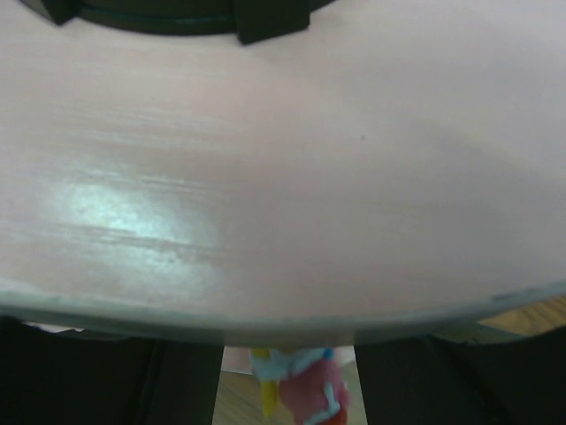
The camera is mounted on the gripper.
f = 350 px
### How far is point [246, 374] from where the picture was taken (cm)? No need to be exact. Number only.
35

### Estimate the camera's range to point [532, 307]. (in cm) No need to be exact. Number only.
38

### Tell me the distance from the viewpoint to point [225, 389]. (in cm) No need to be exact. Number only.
35

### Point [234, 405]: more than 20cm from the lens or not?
yes

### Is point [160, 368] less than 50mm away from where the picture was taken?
no

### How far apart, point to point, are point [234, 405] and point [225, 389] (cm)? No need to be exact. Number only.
2

